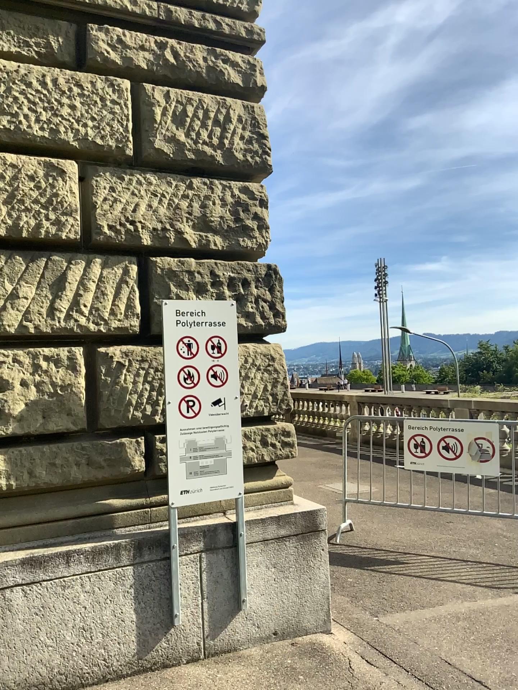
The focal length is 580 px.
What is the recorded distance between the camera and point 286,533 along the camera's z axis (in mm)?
3350

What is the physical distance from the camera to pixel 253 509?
11.1ft

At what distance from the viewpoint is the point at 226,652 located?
10.4ft

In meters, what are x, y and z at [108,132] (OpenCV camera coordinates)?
(-0.84, -1.15, 3.23)

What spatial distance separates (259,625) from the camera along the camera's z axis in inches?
127

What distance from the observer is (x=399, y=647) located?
323 centimetres

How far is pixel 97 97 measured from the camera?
10.5ft

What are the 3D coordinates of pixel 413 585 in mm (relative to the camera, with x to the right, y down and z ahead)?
(1104, 1765, 4105)

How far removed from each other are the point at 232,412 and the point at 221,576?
892mm

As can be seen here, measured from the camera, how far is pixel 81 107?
3172 millimetres

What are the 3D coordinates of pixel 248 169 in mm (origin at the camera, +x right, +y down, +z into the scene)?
(-60, -1041, 3574)

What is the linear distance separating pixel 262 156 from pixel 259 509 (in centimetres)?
215

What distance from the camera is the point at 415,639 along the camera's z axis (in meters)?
3.31

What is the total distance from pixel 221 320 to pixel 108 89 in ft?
4.76

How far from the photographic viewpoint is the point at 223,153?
350 cm
